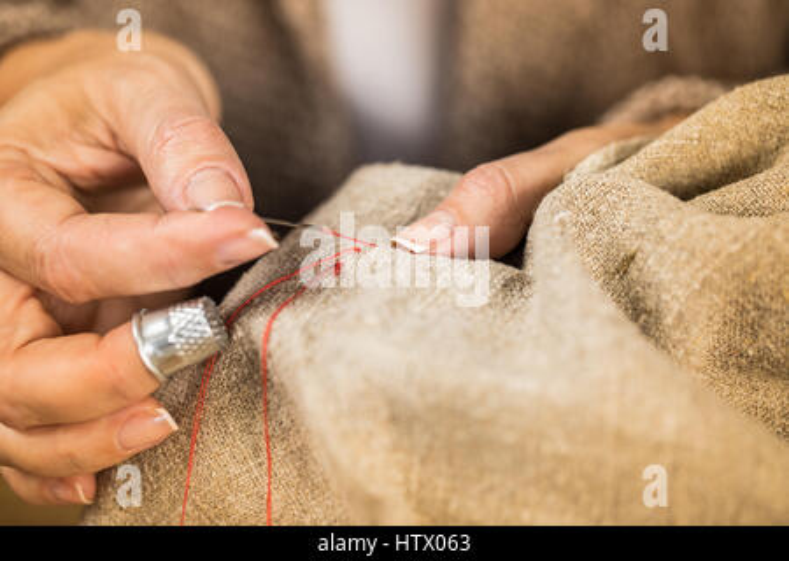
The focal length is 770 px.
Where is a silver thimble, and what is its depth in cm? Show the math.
Location: (177, 335)
Endpoints: (137, 349), (221, 321)
Apparent span = √((221 - 137)² + (349 - 321)²) = 89 px
Physical span ≈ 2.0 cm
Distance = focal length × physical span / apparent span = 770 × 2.0 / 89 = 17.3 cm
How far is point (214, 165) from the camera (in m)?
0.183
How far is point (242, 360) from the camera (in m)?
0.182
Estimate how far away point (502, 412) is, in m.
0.146
